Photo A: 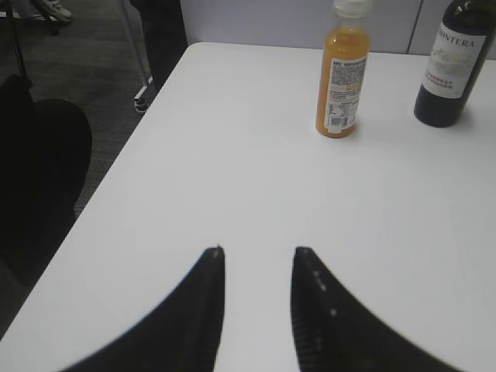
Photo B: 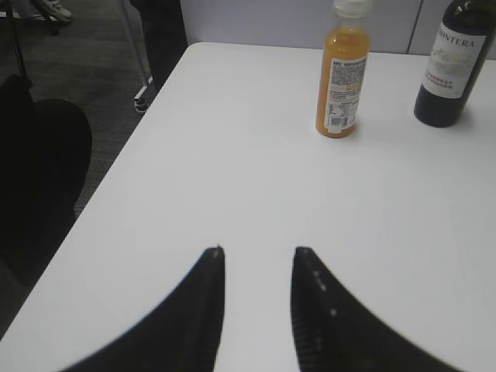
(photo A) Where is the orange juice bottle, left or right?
Right
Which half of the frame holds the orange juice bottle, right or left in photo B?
Right
